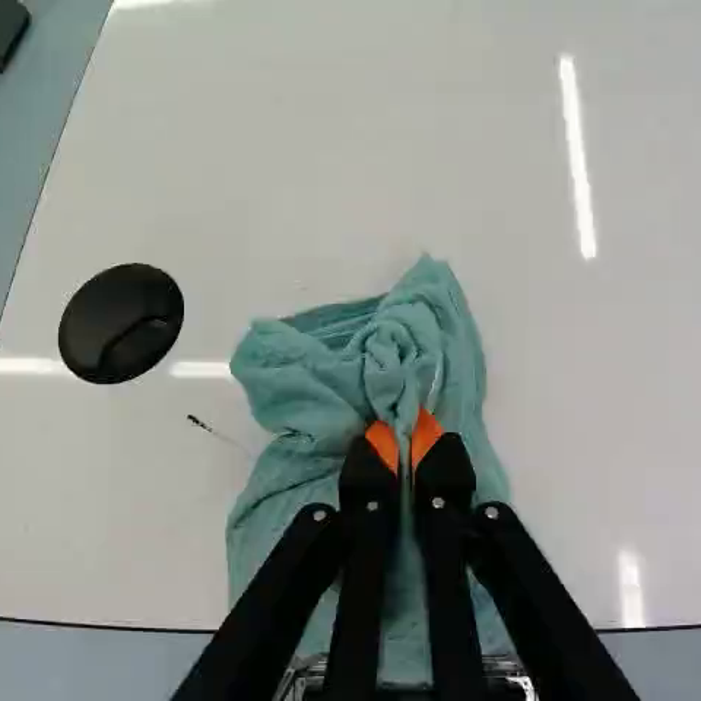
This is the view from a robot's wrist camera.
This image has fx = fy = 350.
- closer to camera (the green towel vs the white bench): The green towel.
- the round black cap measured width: 9.1 cm.
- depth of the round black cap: 24.0 cm.
